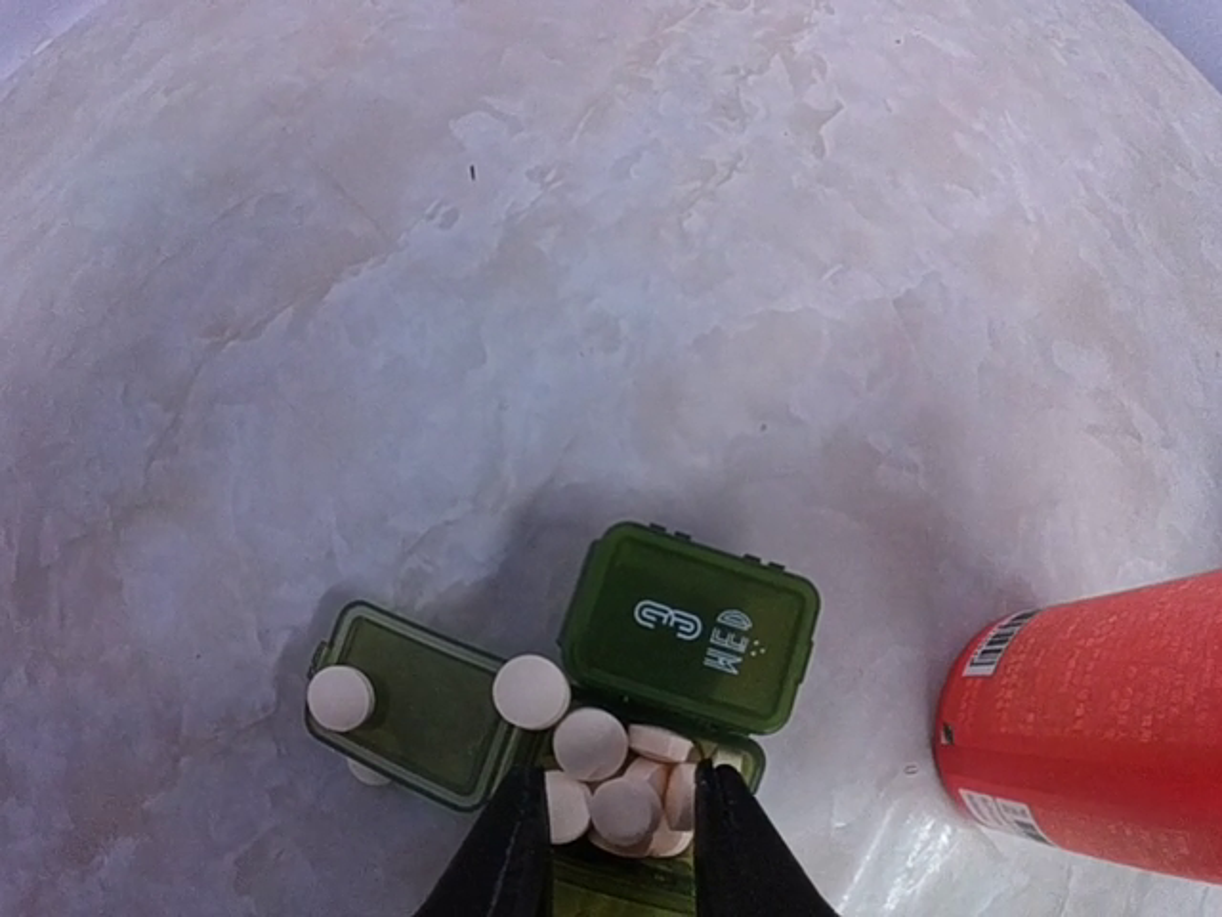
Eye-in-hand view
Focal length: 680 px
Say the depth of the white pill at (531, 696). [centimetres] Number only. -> 10.4
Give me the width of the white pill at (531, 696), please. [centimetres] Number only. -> 1.2
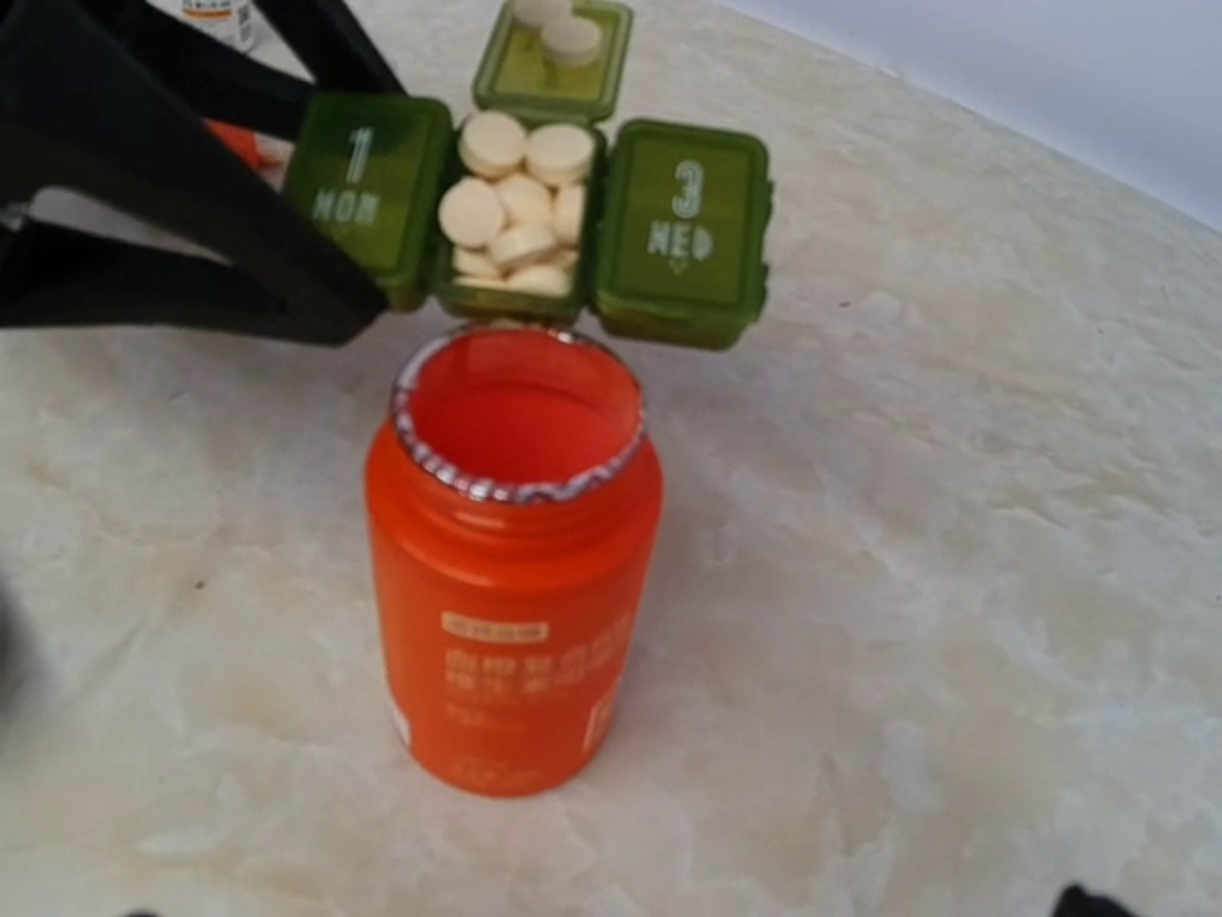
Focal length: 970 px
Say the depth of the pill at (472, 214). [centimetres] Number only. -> 16.5
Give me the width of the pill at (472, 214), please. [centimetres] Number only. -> 1.1
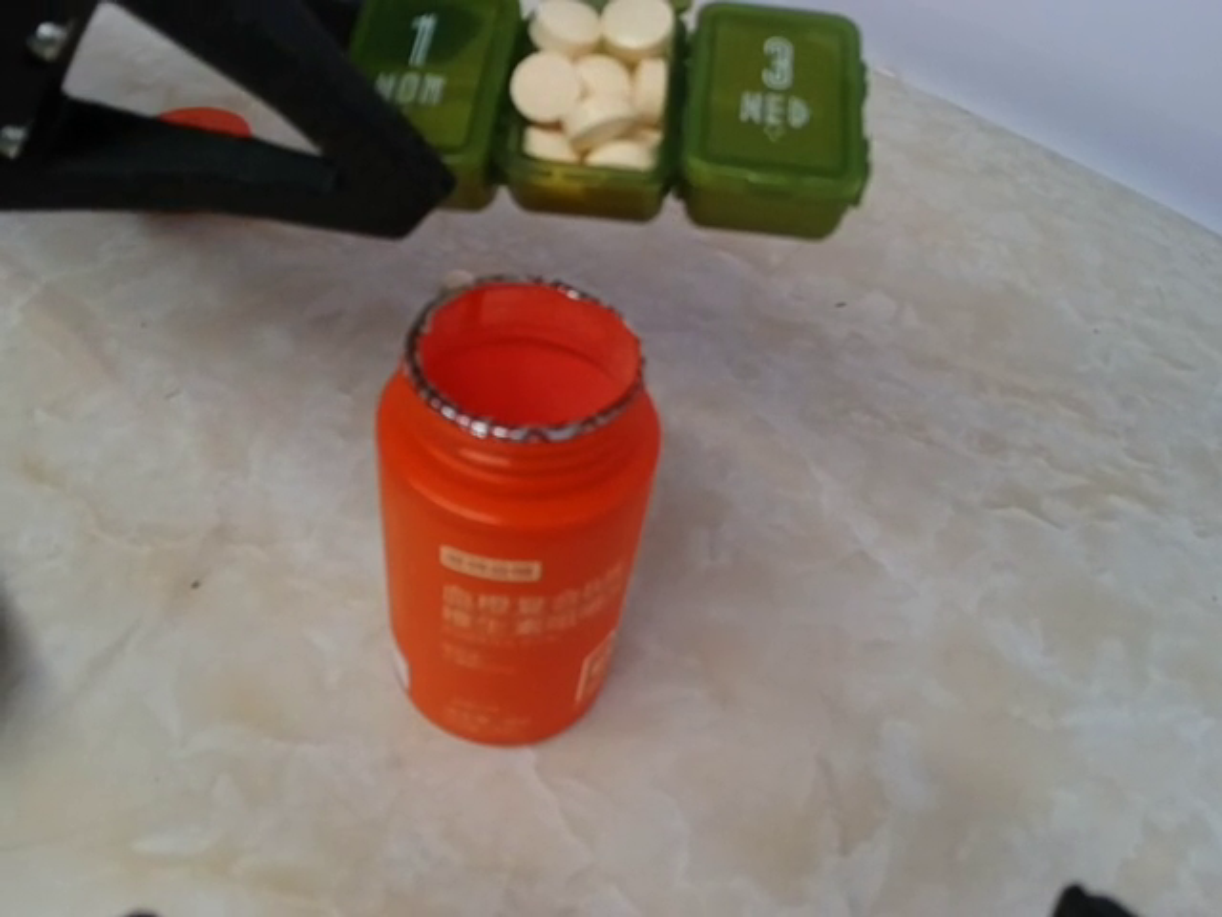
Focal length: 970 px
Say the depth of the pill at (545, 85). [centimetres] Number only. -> 14.9
